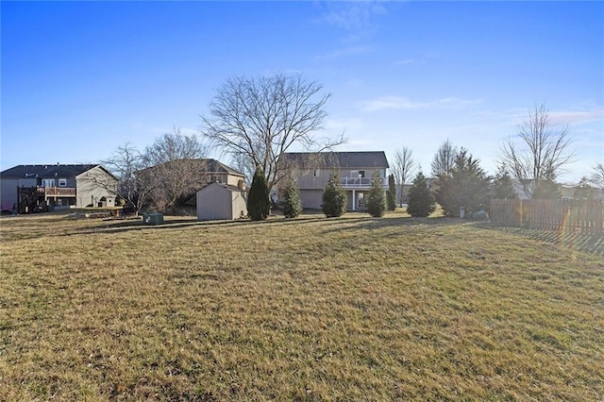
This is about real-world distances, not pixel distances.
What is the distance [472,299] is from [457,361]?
2.21 metres

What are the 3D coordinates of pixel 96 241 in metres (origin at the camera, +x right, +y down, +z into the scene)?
(-7.60, 1.48, 12.35)

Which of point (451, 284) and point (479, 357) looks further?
point (451, 284)

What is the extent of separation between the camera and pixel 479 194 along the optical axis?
1822 cm

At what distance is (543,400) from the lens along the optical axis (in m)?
3.69

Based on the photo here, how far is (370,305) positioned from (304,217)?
46.0ft

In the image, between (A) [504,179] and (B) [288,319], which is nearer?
(B) [288,319]

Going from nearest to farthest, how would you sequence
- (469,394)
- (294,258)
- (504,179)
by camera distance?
(469,394) < (294,258) < (504,179)

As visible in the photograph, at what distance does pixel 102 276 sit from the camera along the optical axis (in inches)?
309

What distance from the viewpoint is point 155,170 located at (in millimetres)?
24844

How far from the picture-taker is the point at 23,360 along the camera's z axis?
15.0 ft

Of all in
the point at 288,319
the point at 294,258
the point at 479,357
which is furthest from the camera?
the point at 294,258

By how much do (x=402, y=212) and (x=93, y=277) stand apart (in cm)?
2446

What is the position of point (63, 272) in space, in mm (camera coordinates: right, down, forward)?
(-5847, 1748, 8188)

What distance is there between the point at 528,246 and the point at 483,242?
3.86ft

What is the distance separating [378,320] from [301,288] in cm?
189

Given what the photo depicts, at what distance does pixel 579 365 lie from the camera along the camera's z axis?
4.27 meters

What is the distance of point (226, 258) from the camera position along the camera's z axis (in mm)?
9250

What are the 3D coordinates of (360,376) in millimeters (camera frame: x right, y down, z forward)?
(734, 2190, 4152)

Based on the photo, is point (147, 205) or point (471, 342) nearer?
point (471, 342)

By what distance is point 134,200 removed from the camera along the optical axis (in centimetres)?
2616

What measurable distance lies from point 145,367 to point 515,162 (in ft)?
89.8

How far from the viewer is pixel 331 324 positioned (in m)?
5.45
